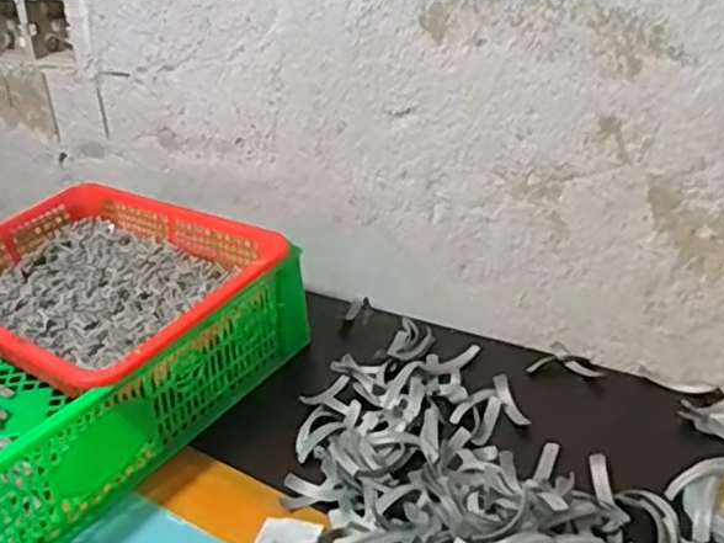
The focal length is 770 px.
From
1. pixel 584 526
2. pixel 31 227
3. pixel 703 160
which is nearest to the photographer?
pixel 584 526

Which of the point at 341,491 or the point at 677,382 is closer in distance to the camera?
the point at 341,491

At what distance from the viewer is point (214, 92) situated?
2.483 ft

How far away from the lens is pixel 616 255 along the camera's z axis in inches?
24.96

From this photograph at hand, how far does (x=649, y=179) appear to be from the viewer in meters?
0.592

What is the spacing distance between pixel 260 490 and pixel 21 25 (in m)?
0.650

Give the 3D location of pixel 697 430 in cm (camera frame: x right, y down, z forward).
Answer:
(24.1, 11.5, 60.8)

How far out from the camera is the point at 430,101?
2.123 ft

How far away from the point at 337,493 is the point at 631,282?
0.284 metres

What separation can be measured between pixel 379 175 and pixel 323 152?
63 millimetres

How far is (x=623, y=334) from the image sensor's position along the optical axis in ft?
2.167

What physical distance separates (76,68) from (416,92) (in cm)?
42.7

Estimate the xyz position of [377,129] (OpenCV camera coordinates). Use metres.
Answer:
(0.012, -0.127, 0.685)

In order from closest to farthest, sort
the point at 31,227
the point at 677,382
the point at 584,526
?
the point at 584,526 < the point at 677,382 < the point at 31,227

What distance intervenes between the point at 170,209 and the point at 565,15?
399mm

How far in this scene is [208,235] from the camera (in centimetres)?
71.6

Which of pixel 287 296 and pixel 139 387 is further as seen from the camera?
pixel 287 296

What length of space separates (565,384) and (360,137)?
0.895ft

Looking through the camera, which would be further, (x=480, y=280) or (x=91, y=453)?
(x=480, y=280)

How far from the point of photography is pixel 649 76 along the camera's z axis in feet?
1.831

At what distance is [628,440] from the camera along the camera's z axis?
1.981 ft

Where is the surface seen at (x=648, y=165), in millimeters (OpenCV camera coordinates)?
(204, -78, 588)

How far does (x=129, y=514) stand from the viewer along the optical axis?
0.537 m
